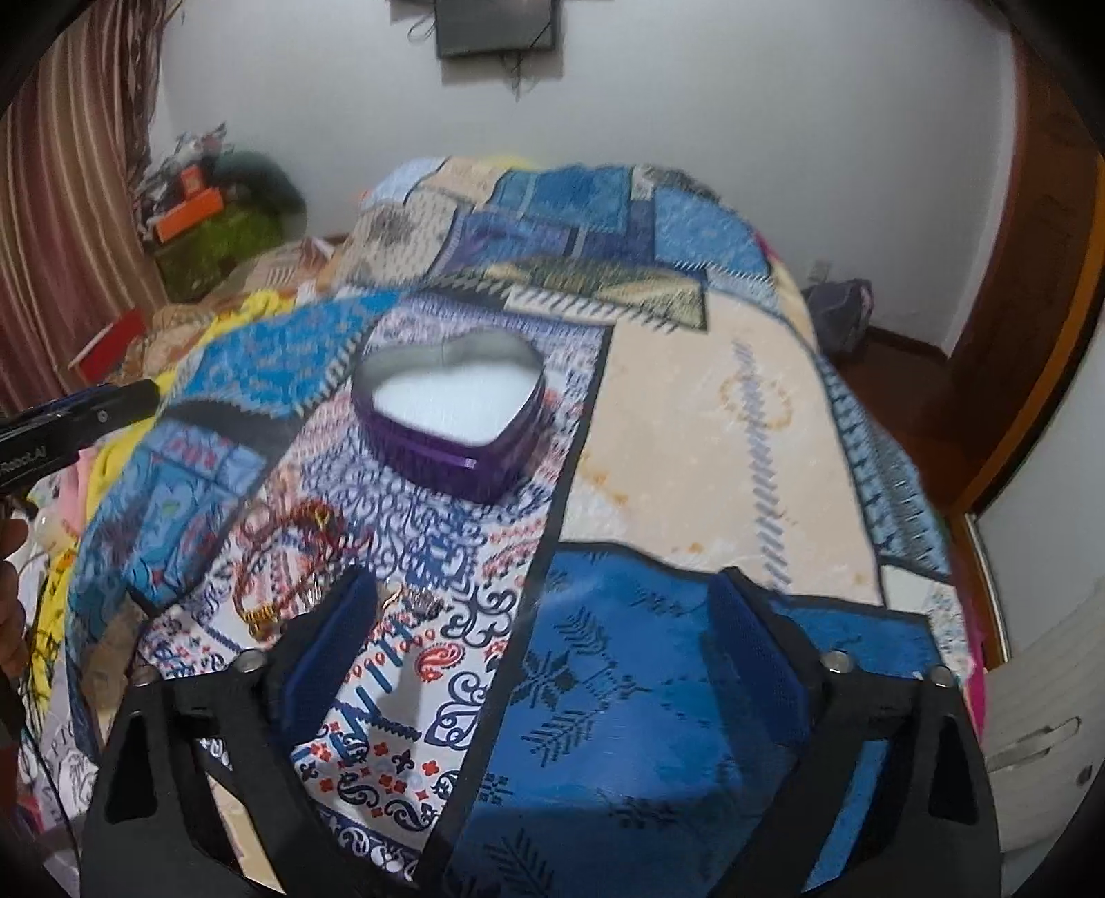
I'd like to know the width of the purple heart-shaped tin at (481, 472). 88mm
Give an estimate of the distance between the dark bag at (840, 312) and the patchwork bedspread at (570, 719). 1561mm
